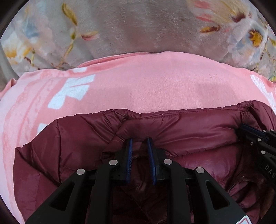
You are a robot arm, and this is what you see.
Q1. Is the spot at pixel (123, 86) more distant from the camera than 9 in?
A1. No.

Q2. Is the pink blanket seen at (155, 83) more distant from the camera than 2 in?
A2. Yes.

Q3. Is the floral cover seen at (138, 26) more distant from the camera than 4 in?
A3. Yes.

